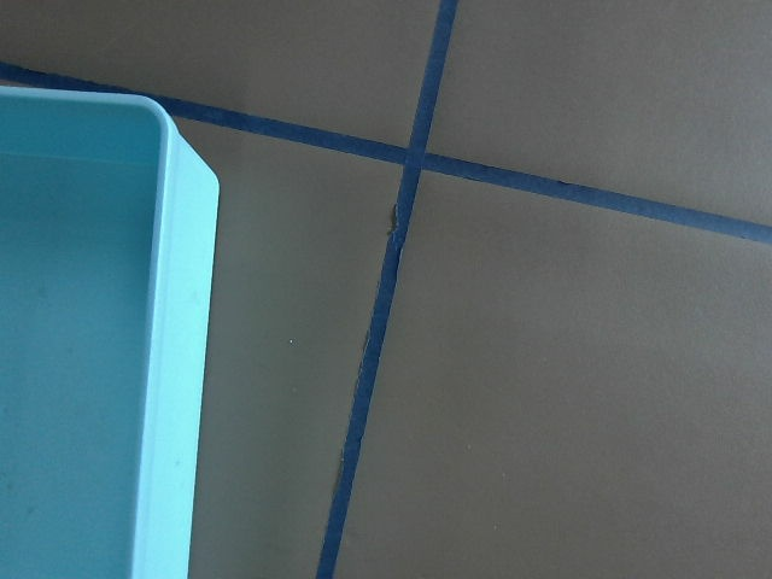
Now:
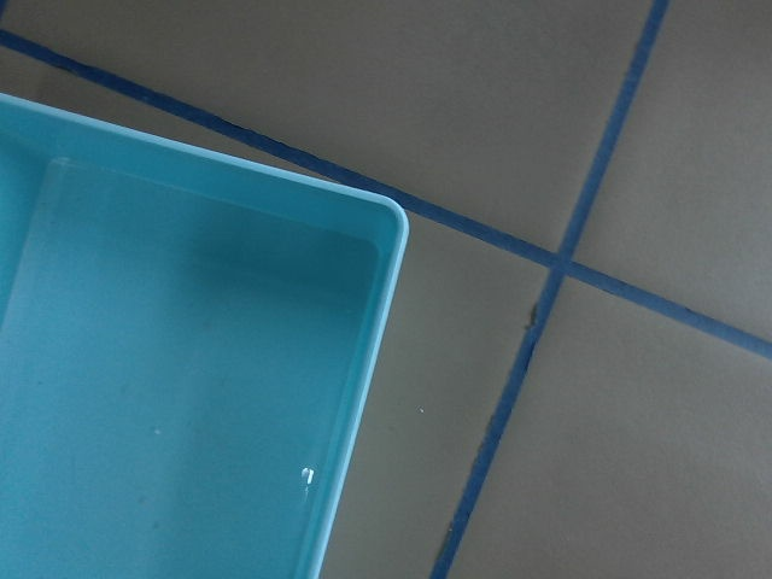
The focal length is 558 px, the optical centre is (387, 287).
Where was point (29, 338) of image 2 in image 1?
out of view
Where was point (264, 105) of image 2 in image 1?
[66, 43]
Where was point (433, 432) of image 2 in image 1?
[308, 361]
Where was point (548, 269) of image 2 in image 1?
[402, 166]
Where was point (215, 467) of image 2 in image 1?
[83, 436]
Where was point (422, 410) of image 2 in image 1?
[293, 340]
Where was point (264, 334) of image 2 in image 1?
[109, 288]
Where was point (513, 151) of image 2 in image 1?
[342, 44]
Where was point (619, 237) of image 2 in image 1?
[473, 117]
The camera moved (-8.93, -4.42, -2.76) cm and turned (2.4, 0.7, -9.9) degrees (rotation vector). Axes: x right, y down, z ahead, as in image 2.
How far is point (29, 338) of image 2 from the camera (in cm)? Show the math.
Match in image 1: out of view, so can't triangulate
Estimated depth ≈ 35.5 cm
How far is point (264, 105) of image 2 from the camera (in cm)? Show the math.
Match in image 1: (66, 43)
Lens distortion: small
With the camera's turn undone = (66, 43) rotated by (-2.4, -0.7, 9.9) degrees = (107, 18)
Parallax in x = 107 − 264 = -157 px
Pixels from centre = 107 − 387 = -280 px
Depth = (focal length × move right − pixels from centre × move ahead) ÷ parallax = (558 × (-8.93) − (-280) × (-2.76)) ÷ (-157) = (-4982.94 − 772.8) ÷ (-157) = -5755.74 ÷ (-157) = 36.7 cm
